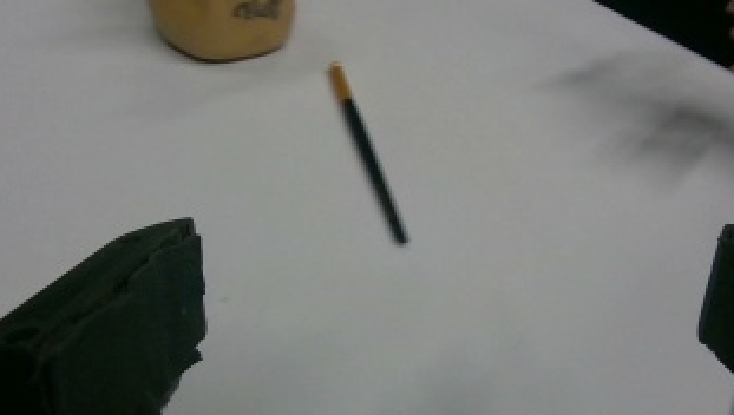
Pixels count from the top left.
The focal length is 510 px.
Pixel (121,260) sits 7.7 cm from the camera.
A straight line from pixel (43,246) to pixel (605,145) would be 32.8 cm long.
The distance between the camera and pixel (187,253) comes out to 8.7 cm.
Relative to the camera, pixel (376,364) sits at a depth of 18.3 cm.
When pixel (232,284) and pixel (605,145) are compared by distance to the camera, the closer is pixel (232,284).
Seen from the camera, pixel (730,269) lies at a depth of 7.8 cm.
The depth of pixel (43,246) is 18.9 cm.
